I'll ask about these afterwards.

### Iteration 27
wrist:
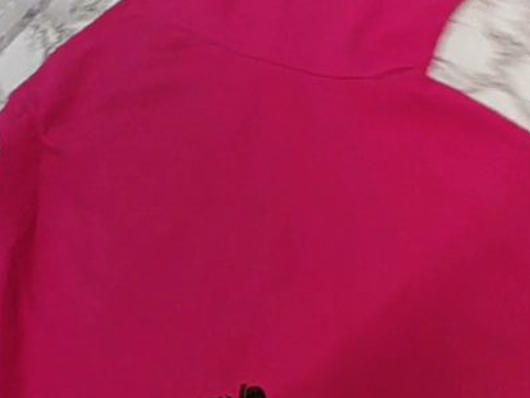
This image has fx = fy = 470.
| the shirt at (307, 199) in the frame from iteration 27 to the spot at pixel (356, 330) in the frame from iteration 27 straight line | 6.4 cm. |

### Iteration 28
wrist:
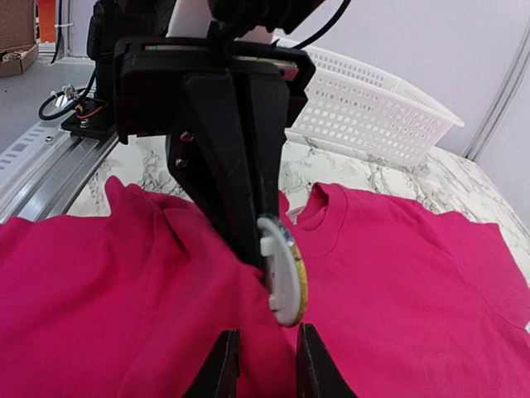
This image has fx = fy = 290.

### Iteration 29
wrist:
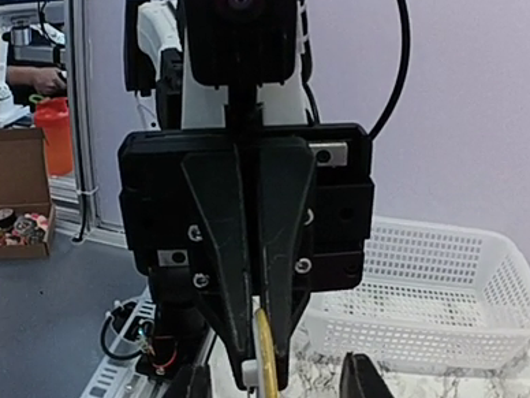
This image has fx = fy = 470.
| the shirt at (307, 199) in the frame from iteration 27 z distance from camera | 21.4 cm. |
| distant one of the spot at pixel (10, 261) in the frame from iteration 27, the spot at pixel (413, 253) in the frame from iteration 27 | The spot at pixel (10, 261) in the frame from iteration 27. |
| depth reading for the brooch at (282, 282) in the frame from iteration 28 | 9.2 cm. |
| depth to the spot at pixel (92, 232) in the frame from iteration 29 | 82.3 cm. |
